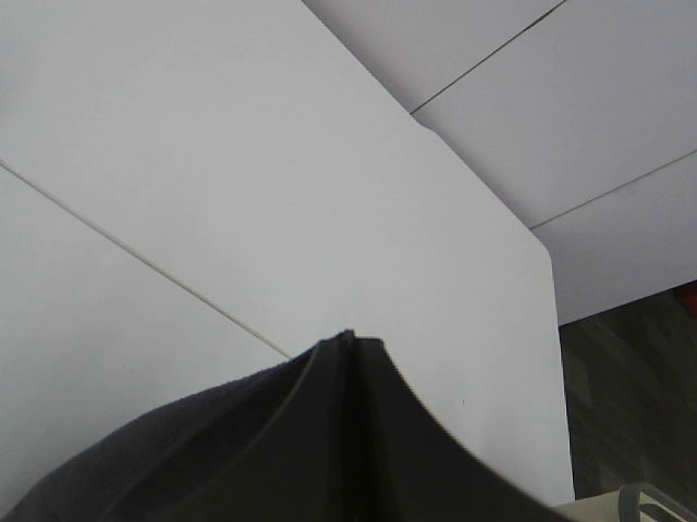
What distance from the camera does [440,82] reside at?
971 millimetres

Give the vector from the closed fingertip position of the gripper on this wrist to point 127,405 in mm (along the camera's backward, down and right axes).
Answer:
(-300, 99, -169)

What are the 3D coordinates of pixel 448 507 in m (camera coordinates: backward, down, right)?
(-0.061, 0.030, 0.011)

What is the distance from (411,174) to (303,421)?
32.60 inches

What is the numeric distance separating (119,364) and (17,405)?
75mm

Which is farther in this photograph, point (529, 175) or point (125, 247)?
point (529, 175)

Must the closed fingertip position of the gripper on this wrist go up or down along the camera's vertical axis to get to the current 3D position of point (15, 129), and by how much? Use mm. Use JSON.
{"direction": "up", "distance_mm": 122}

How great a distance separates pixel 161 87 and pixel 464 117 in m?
0.608

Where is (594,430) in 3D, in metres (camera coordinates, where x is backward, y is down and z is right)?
(-2.666, 0.949, 1.217)

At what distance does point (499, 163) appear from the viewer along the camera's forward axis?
1080 millimetres

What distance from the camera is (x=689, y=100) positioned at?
3.011ft

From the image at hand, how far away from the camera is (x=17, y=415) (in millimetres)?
367

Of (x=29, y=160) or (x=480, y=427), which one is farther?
(x=480, y=427)

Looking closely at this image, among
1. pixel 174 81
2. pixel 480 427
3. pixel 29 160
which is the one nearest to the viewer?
pixel 29 160

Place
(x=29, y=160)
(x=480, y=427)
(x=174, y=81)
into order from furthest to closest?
1. (x=480, y=427)
2. (x=174, y=81)
3. (x=29, y=160)

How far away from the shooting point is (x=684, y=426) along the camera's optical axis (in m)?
3.525

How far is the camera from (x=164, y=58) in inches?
23.97

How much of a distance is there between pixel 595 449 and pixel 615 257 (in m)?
1.780

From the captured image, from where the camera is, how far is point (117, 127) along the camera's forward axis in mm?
525

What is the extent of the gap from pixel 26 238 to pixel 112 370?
12.2 cm

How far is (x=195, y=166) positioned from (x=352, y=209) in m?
0.237

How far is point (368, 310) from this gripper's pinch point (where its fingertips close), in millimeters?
553

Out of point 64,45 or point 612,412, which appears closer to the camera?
point 64,45

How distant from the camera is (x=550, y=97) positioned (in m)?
0.958

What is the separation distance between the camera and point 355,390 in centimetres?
9.9

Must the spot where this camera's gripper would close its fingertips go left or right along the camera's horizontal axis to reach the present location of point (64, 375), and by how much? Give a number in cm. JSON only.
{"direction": "left", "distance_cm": 20.7}

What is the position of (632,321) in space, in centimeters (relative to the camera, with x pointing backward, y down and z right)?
(-369.8, 57.4, 194.9)
